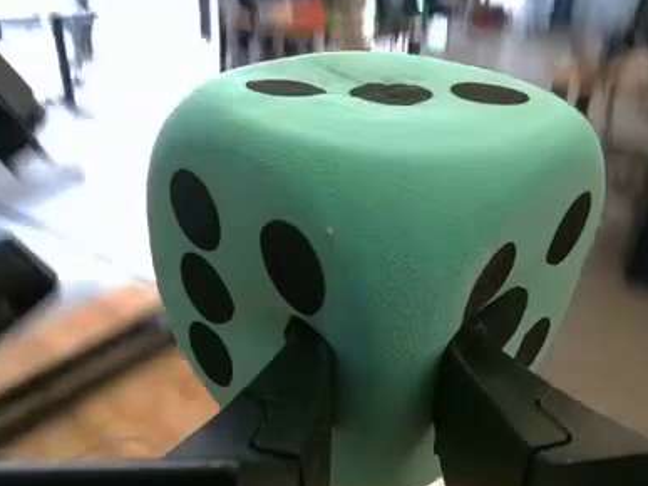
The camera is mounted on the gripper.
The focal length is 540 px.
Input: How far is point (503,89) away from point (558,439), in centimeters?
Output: Going straight from point (503,89) to point (558,439) covers 9 cm.
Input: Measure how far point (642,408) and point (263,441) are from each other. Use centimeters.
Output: Measured point to point, point (642,408) and point (263,441) are 217 cm apart.
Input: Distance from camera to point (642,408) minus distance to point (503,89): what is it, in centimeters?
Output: Seen from the camera, point (642,408) lies further off than point (503,89) by about 171 cm.
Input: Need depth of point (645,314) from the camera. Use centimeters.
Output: Point (645,314) sits 234 cm from the camera.
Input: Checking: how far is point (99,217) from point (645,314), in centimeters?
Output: Straight-line distance, point (99,217) to point (645,314): 264 cm.
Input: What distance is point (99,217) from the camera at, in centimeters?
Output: Point (99,217) has a depth from the camera of 283 cm.
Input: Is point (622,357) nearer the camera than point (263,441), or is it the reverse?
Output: Checking point (622,357) against point (263,441), the one with less depth is point (263,441).
